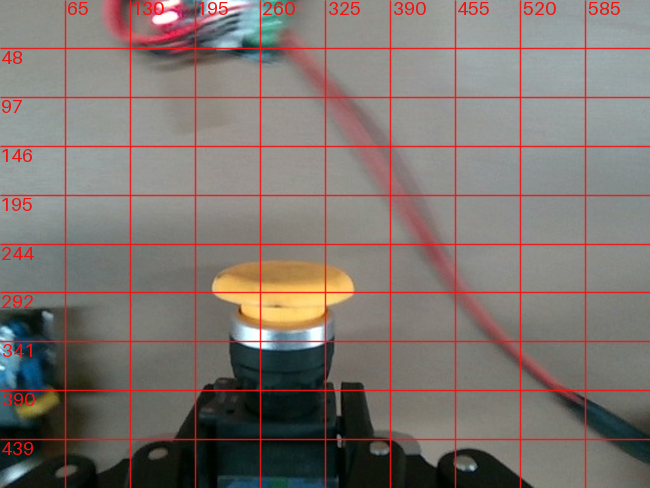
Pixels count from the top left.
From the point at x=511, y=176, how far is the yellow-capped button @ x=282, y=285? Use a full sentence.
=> The point at x=511, y=176 and the yellow-capped button @ x=282, y=285 sit about 11.5 cm from each other.
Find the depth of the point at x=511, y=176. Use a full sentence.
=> The range from the camera to the point at x=511, y=176 is 19.8 cm.
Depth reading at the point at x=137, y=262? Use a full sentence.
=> From the viewpoint of this photo, the point at x=137, y=262 is 20.2 cm away.
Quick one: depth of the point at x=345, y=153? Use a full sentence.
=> The distance between the lens and the point at x=345, y=153 is 19.6 cm.
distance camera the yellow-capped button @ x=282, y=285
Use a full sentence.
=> From the lens, the yellow-capped button @ x=282, y=285 is about 13.3 cm away.
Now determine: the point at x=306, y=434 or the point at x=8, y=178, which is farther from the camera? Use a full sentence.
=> Given the point at x=306, y=434 and the point at x=8, y=178, the farther one from the lens is the point at x=8, y=178.
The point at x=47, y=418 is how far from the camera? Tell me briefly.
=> The point at x=47, y=418 is at a depth of 21.3 cm.
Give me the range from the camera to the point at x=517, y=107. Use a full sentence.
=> The point at x=517, y=107 lies at roughly 19.4 cm from the camera.
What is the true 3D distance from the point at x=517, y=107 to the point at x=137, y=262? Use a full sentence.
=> The 3D distance between the point at x=517, y=107 and the point at x=137, y=262 comes to 16.8 cm.
